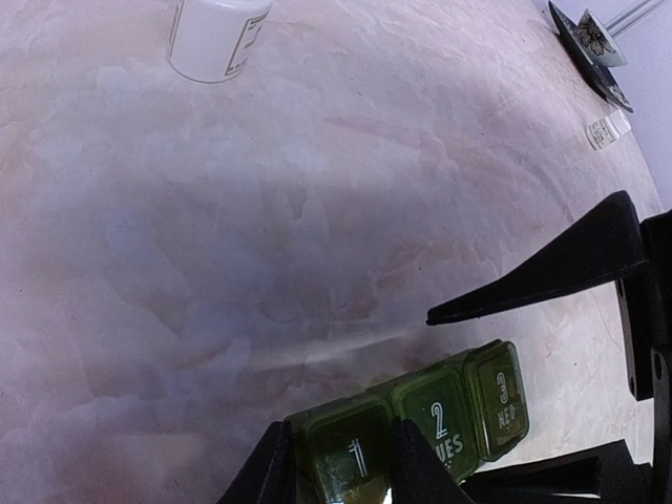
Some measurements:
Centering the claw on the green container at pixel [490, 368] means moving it 5.2 centimeters to the right and 0.0 centimeters up.
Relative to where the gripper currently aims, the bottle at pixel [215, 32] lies 4.2 centimeters to the left and 10.8 centimeters up.
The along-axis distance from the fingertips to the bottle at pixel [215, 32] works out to 6.7 centimeters.
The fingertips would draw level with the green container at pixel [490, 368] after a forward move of 2.5 centimeters.
